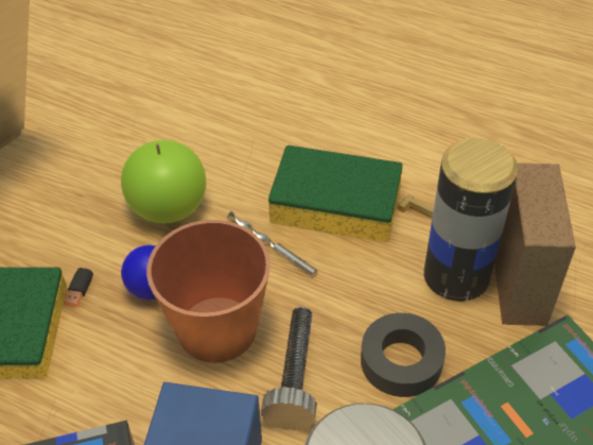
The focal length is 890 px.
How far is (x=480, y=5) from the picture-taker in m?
0.957

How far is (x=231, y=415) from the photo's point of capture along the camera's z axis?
0.564 m

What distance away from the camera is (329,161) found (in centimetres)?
75.8

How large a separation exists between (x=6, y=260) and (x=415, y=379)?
0.346 m

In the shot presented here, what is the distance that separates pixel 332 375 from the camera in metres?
0.656

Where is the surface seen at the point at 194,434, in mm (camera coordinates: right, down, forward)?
(-64, 133, 555)

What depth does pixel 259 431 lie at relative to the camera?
601 millimetres

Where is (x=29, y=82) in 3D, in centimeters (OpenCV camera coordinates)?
(-26.2, -13.7, 87.8)

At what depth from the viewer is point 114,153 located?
0.812 m

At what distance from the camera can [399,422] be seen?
0.469m

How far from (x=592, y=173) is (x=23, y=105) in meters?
0.509

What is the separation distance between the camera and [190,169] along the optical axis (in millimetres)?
720

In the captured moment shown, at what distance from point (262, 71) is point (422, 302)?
31.3 cm

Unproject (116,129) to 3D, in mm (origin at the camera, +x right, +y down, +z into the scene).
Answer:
(-168, -87, 833)

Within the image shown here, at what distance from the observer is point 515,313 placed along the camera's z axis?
67.1 centimetres
